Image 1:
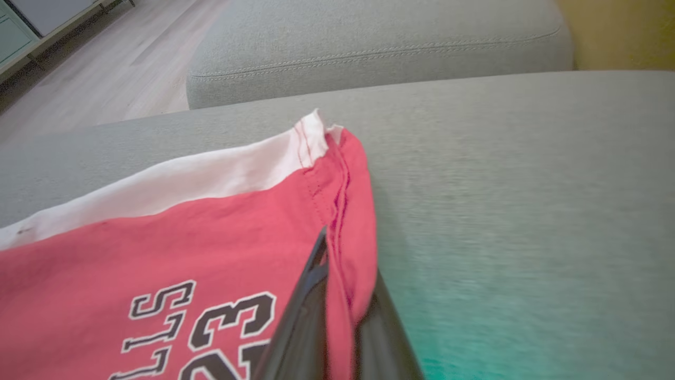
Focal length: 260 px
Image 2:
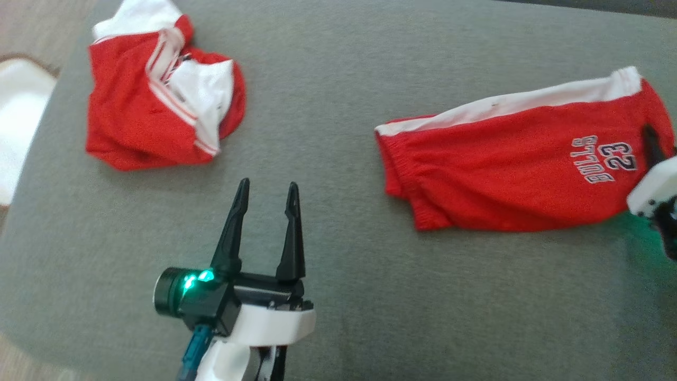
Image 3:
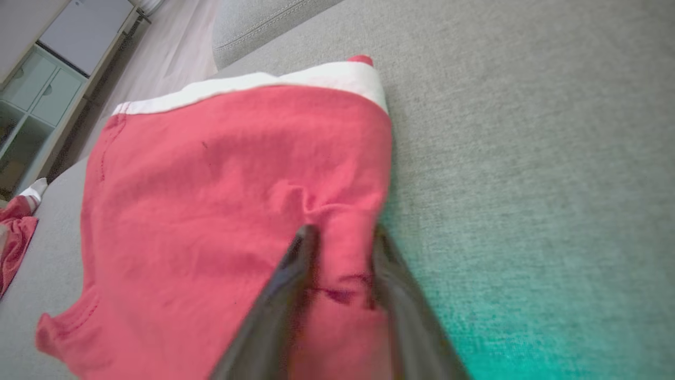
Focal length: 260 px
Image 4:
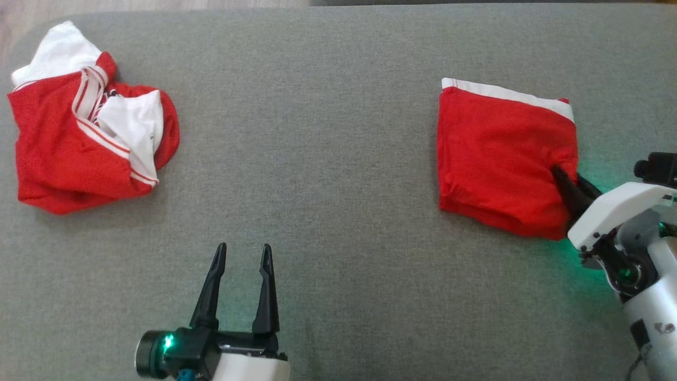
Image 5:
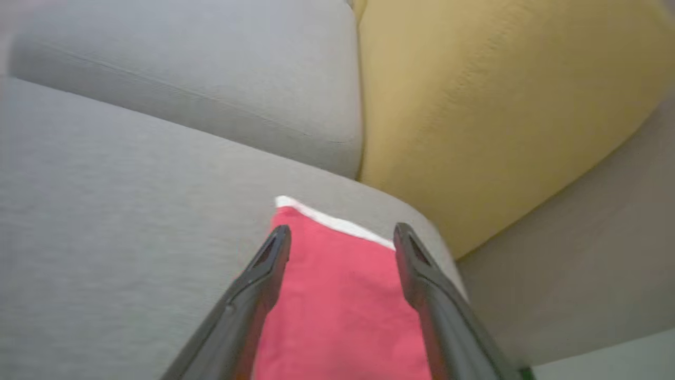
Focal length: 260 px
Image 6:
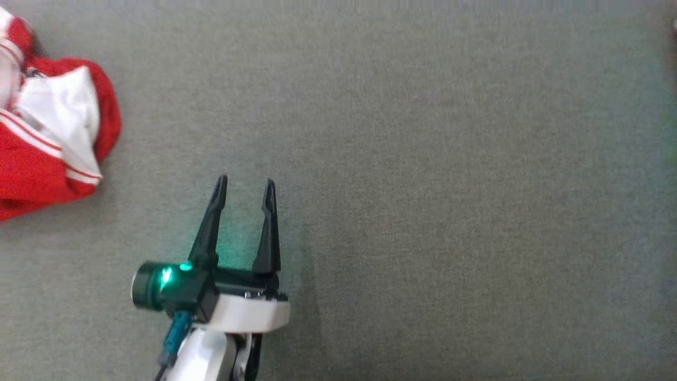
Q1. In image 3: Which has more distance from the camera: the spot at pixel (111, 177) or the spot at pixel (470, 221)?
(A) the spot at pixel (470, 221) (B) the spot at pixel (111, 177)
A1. (B)

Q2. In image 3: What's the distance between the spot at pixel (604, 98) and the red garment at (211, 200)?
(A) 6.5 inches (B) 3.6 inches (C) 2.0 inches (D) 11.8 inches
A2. (A)

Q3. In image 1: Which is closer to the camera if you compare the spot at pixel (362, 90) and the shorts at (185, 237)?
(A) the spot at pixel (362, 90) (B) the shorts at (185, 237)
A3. (B)

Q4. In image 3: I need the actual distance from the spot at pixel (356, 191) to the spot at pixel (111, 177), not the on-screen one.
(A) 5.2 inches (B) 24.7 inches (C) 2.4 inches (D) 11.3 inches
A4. (A)

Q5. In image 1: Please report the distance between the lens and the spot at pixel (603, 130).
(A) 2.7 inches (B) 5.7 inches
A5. (B)

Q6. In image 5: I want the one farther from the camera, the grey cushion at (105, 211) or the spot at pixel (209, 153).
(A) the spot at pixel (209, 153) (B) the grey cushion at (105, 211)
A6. (A)

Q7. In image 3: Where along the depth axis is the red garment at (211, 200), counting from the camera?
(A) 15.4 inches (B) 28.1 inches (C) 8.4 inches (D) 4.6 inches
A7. (D)

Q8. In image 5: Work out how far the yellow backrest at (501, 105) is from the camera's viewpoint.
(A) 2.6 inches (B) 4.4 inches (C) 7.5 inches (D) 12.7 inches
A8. (D)

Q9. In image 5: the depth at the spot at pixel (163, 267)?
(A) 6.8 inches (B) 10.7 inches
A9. (A)

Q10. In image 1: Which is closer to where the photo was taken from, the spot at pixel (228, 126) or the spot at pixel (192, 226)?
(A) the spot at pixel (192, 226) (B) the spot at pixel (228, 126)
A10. (A)

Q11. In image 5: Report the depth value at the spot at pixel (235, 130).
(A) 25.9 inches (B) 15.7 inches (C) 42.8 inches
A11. (B)

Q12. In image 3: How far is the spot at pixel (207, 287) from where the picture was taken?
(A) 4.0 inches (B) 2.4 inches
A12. (A)

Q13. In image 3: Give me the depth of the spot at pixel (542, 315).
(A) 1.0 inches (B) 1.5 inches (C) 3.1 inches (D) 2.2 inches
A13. (C)

